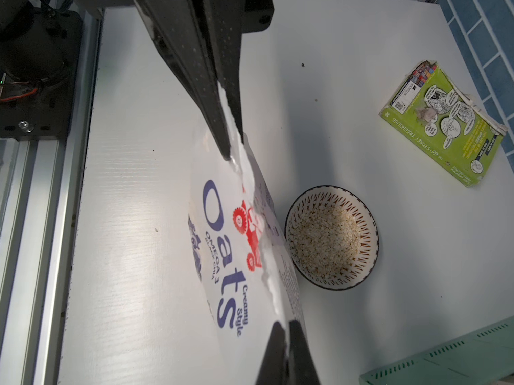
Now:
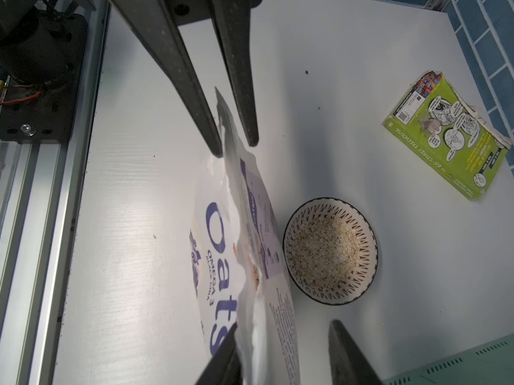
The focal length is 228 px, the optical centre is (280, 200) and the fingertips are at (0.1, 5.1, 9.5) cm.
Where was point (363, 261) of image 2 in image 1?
[364, 248]
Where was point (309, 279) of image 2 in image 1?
[312, 267]
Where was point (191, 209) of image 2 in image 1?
[187, 194]
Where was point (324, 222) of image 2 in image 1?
[325, 211]
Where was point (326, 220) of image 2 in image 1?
[326, 209]
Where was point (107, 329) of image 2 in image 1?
[111, 322]
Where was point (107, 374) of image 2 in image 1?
[113, 367]
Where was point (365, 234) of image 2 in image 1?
[365, 221]
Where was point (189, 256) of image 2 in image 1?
[190, 242]
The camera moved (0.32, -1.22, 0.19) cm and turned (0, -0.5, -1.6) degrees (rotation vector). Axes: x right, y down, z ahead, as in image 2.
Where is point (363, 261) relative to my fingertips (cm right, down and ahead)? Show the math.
Match in image 1: (364, 248)
Lens distortion: small
Corrected for the turn = (364, 248) rotated by (0, 0.5, 1.6) degrees = (365, 251)
Shift in y = 251 - 261 = -10 px
Pixels from centre = 251 - 200 = 51 px
Depth = (focal length * move down - pixels from centre * move ahead) / shift = (228 * (-1.22) - 51 * 0.19) / (-10) = (-278.16 - 9.69) / (-10) = -287.85 / (-10) = 28.8 cm
Right of the camera ~ 10.3 cm
Down from the camera ~ 7.2 cm
From the fingertips = (right, down, depth) - fingertips = (10.3, 7.2, 28.8) - (0.1, 5.1, 9.5) = (10.2, 2.1, 19.3) cm
Between the fingers? no
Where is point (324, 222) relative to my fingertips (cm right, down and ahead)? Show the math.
Match in image 1: (325, 211)
Lens distortion: small, but non-square pixels can throw off triangulation
Depth ~ 30.4 cm
Right of the camera = (x - centre x) * depth / focal length = (324 - 280) * 30.4 / 228 = 5.9 cm
Down from the camera = (y - centre y) * depth / focal length = (222 - 200) * 30.4 / 228 = 2.9 cm
From the fingertips = (right, down, depth) - fingertips = (5.9, 2.9, 30.4) - (0.1, 5.1, 9.5) = (5.8, -2.2, 20.9) cm
Between the fingers? no
